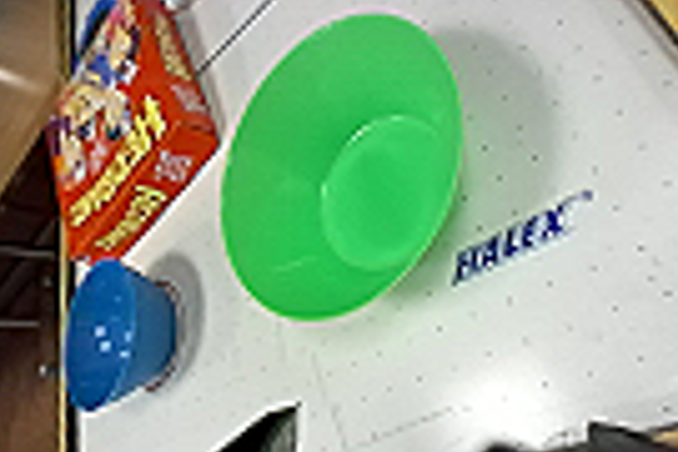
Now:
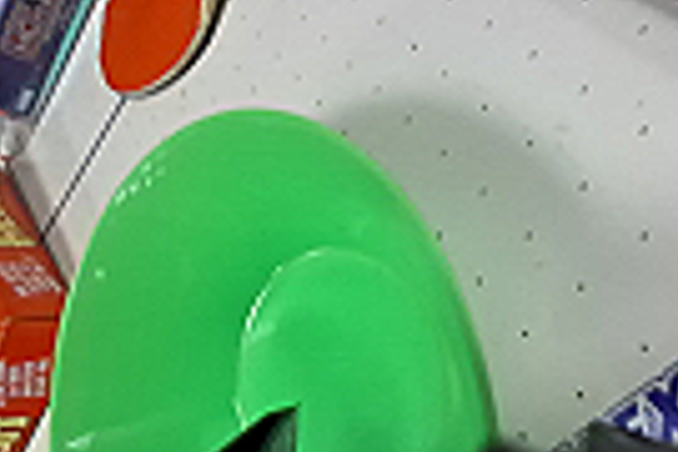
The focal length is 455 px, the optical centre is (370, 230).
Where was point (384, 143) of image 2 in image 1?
[456, 57]
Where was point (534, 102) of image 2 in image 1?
[549, 51]
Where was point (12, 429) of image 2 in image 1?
[156, 199]
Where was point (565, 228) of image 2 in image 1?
[539, 125]
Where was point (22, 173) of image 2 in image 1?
[184, 24]
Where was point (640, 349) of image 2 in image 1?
[552, 191]
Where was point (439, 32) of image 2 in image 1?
out of view
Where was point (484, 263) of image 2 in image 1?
[491, 138]
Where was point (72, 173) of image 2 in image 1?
[228, 34]
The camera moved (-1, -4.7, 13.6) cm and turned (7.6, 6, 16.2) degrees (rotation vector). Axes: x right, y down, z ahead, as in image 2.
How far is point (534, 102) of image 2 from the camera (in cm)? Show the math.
In image 1: (549, 51)
Lens distortion: small
Without the rotation = (549, 51) rotated by (-7.6, -6, -16.2) degrees = (446, 88)
Parallax in x = 446 - 534 = -88 px
Pixels from centre = 446 - 370 = 76 px
Depth = (focal length * move right - pixels from centre * move ahead) / parallax = (455 * (-1) - 76 * 13.6) / (-88) = (-455 - 1033.6) / (-88) = -1488.6 / (-88) = 16.9 cm
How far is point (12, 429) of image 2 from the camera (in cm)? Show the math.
In image 1: (156, 199)
Lens distortion: small
Without the rotation = (156, 199) rotated by (-7.6, -6, -16.2) degrees = (101, 331)
Parallax in y = 331 - 429 = -98 px
Pixels from centre = 331 - 230 = 101 px
Depth = (focal length * move down - pixels from centre * move ahead) / parallax = (455 * (-4.7) - 101 * 13.6) / (-98) = (-2138.5 - 1373.6) / (-98) = -3512.1 / (-98) = 35.8 cm
